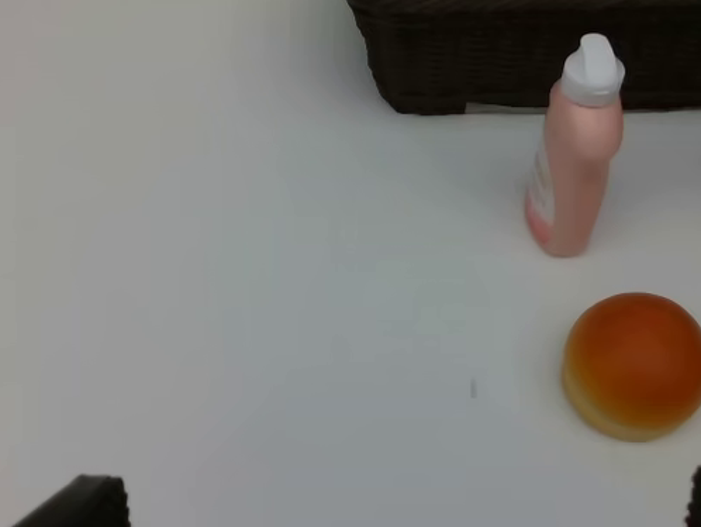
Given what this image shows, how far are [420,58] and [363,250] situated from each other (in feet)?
0.373

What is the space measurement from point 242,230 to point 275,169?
4.9cm

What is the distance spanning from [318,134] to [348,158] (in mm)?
27

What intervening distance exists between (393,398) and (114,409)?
138 mm

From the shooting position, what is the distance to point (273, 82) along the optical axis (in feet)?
1.846

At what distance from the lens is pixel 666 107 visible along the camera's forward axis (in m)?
0.540

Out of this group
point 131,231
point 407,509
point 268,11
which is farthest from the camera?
point 268,11

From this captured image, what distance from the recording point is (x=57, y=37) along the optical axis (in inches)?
23.18

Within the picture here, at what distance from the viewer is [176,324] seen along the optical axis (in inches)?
17.89

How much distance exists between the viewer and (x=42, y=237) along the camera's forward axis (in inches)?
19.25

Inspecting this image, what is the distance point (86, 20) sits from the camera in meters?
0.600

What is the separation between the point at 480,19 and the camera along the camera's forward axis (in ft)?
1.500

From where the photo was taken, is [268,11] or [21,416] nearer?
[21,416]

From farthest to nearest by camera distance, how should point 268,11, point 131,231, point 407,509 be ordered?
point 268,11 > point 131,231 > point 407,509

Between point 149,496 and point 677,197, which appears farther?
point 677,197

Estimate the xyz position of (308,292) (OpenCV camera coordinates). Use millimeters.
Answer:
(-23, 16, 466)

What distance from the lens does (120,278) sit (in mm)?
472

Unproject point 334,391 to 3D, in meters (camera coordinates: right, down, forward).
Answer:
(-0.008, 0.064, 0.430)

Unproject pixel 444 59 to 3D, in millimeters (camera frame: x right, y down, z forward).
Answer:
(53, -116, 491)

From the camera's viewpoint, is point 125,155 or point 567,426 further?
point 125,155

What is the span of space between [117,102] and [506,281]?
0.272 m

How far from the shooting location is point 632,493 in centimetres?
39.6

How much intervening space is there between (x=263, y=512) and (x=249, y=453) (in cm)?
3.0
